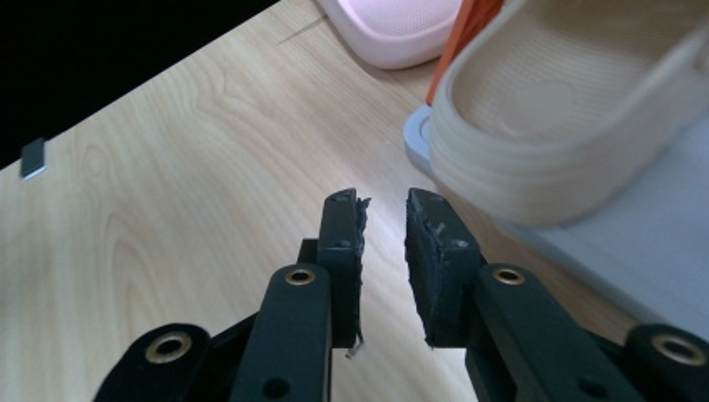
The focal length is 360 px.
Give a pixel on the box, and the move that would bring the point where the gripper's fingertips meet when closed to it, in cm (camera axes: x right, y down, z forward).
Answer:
(634, 252), offset (10.7, 1.5, 3.7)

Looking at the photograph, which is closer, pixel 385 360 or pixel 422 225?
pixel 422 225

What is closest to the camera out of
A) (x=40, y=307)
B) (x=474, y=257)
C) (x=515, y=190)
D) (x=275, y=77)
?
(x=474, y=257)

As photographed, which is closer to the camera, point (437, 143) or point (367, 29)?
point (437, 143)

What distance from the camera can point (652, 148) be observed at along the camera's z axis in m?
0.16

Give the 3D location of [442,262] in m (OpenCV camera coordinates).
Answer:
(0.018, 0.013, 0.075)

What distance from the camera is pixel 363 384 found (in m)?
0.16

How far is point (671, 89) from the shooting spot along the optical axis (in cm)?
12.8

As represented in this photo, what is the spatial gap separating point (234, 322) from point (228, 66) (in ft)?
0.78

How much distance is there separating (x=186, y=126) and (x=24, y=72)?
7.03 inches

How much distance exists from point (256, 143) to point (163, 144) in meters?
0.09

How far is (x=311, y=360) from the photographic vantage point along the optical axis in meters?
0.05

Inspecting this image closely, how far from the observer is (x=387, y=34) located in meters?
0.25

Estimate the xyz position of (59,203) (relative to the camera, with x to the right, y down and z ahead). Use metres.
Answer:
(-0.227, 0.002, 0.278)

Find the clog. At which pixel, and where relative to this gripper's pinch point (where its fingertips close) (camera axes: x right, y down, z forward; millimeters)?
(534,158), offset (55, -21, 15)

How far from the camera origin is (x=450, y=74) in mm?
157

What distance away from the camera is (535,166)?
0.13 metres

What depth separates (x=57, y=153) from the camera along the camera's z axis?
1.043 feet

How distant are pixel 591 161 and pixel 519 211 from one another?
0.03m
